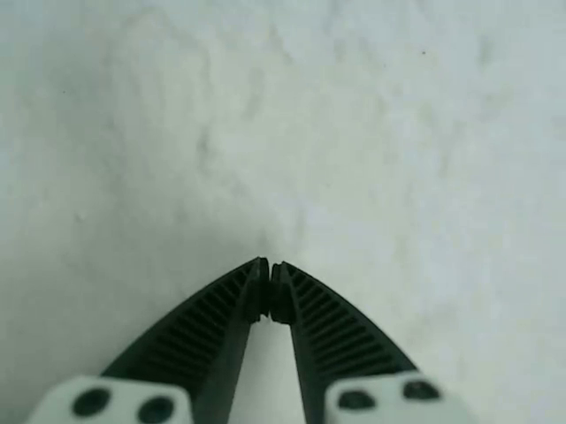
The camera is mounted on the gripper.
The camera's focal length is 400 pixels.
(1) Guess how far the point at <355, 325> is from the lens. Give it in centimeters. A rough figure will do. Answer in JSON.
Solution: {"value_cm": 10}
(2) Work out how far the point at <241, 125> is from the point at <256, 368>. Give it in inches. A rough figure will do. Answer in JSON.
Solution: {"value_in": 3}
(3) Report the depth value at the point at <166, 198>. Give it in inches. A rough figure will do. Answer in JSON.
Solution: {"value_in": 6}
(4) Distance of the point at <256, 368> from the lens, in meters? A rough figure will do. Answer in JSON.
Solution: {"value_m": 0.14}
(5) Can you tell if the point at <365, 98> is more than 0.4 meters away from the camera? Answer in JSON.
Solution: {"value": false}
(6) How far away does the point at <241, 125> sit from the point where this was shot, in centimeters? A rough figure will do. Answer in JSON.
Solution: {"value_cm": 15}
